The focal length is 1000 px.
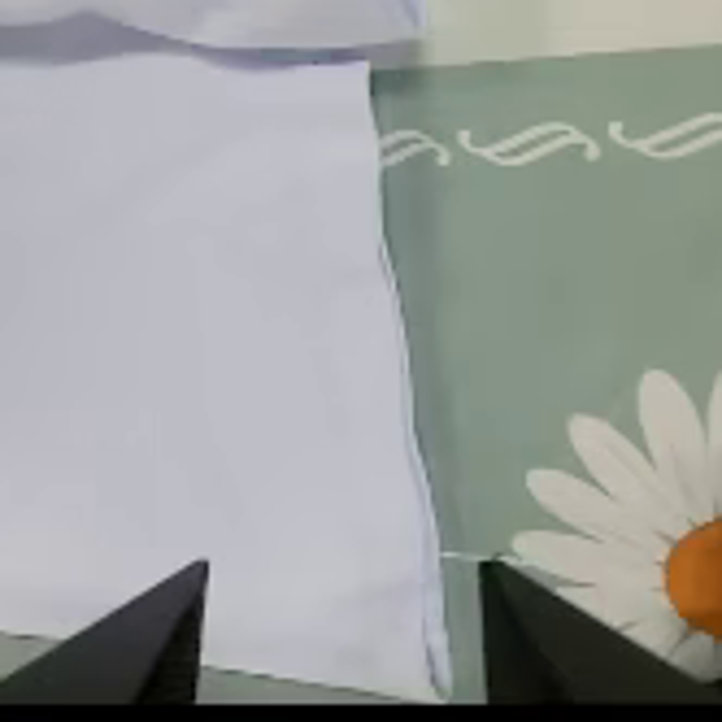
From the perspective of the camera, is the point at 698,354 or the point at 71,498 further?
the point at 71,498

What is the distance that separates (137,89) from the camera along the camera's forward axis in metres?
0.271

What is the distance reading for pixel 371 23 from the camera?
0.245 meters

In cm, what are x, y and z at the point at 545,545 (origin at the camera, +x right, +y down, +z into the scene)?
(5.5, 5.5, 29.7)

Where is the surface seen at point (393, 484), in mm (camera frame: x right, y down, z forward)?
(10, 38, 305)

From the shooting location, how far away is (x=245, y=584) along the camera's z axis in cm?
34.2

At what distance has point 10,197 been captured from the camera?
29.9cm

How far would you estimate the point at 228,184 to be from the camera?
276mm

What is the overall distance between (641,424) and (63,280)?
0.177 meters

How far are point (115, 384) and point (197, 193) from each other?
7.6 centimetres

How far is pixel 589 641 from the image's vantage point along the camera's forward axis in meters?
0.153

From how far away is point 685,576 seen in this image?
0.287 meters

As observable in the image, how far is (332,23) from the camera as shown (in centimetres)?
24.8

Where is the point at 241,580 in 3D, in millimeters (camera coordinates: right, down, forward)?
(-41, 76, 342)

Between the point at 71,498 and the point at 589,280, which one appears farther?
the point at 71,498

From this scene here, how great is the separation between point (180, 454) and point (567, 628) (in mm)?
191

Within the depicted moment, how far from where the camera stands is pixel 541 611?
166 mm

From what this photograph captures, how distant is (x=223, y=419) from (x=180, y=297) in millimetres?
42

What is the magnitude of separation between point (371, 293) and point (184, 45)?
0.082 meters
